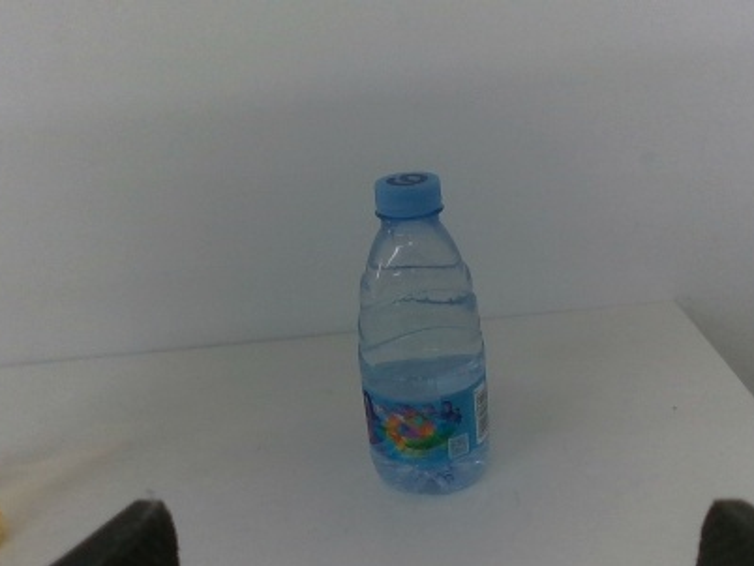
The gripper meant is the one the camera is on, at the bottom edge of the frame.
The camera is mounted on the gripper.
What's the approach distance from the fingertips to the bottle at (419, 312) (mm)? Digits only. 285
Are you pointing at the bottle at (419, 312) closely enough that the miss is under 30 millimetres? No.
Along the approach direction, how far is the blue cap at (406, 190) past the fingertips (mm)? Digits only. 289
